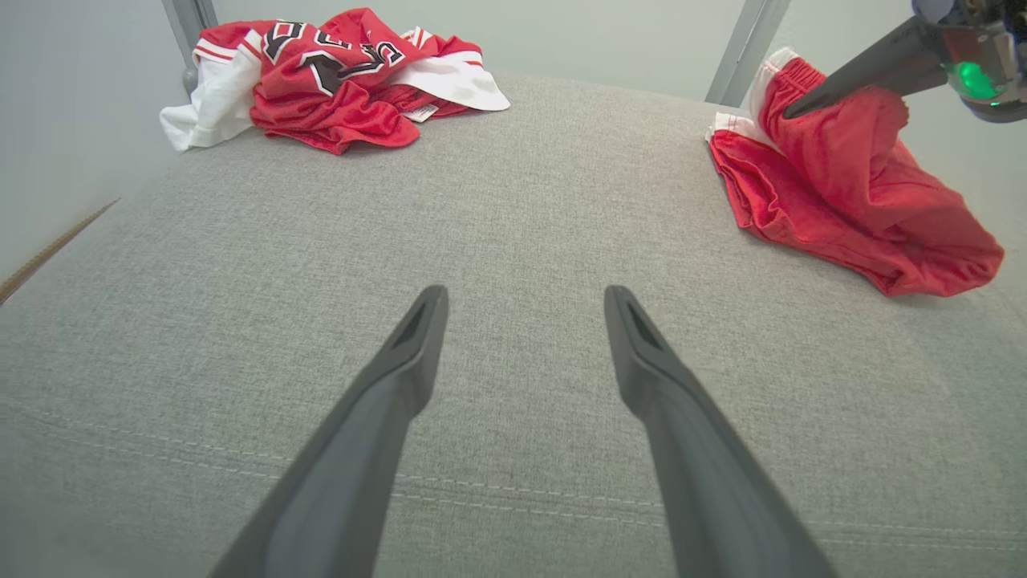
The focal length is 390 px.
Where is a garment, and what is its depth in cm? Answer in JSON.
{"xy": [832, 193], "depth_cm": 24.1}
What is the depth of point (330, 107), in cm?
27.6
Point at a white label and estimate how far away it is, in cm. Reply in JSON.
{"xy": [419, 115], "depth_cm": 32.8}
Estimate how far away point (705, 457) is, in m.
0.061
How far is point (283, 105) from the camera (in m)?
0.275
